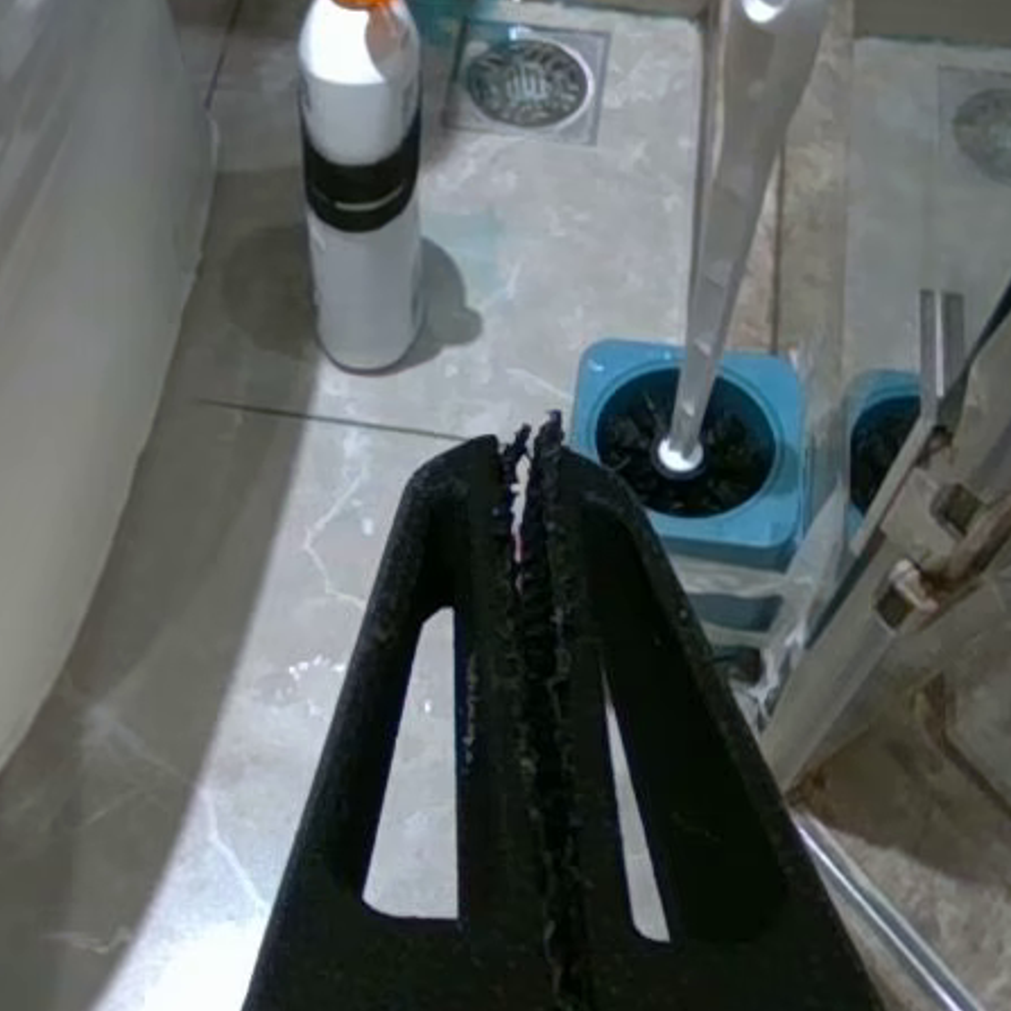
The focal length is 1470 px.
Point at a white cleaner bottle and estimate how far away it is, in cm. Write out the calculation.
Location: (356, 30)
Opposite edges: (303, 152), (418, 153)
Apparent size = √((418 − 303)² + (153 − 152)²) = 115 px
True size ≈ 5.3 cm
Distance = focal length × true size / apparent size = 1470 × 5.3 / 115 = 67.7 cm
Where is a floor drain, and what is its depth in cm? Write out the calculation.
Location: (528, 80)
Opposite edges: (462, 83), (589, 83)
Apparent size = 589 − 462 = 127 px
True size ≈ 8.0 cm
Distance = focal length × true size / apparent size = 1470 × 8.0 / 127 = 92.6 cm
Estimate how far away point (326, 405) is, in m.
0.806
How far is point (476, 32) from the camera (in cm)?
92.7
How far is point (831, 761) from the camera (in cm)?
65.5
